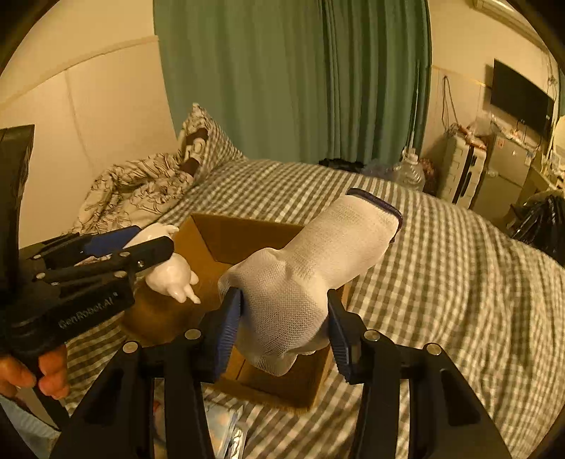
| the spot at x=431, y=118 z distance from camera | 1341 millimeters. |
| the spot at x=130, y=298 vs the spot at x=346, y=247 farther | The spot at x=346, y=247. |
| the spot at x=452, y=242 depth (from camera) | 311 millimeters. |
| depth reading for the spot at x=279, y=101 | 1159 millimeters. |
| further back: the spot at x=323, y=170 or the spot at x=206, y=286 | The spot at x=323, y=170. |
